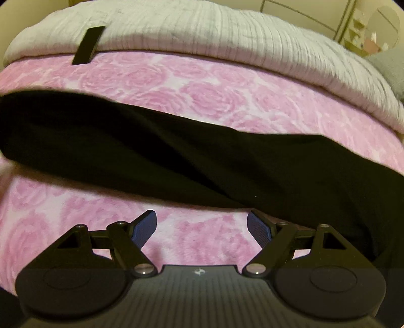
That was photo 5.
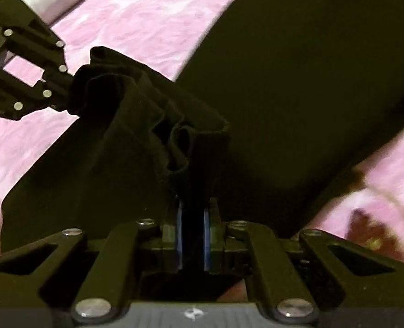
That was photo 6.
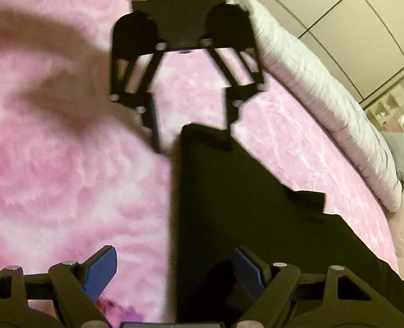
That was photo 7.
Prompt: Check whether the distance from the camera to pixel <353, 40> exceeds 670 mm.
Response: Yep.

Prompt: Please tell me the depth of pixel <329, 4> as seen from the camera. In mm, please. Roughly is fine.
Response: 1538 mm.

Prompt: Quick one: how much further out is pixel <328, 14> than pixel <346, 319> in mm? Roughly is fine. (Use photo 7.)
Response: 1537 mm.

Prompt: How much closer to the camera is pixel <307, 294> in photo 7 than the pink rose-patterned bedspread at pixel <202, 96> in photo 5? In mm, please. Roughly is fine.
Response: 274 mm.

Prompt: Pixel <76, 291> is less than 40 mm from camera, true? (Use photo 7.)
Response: Nope.

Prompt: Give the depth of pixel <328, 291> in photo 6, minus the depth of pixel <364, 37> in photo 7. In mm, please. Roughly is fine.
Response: -1515 mm.

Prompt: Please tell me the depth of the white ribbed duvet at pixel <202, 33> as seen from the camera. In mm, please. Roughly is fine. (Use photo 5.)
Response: 427 mm.

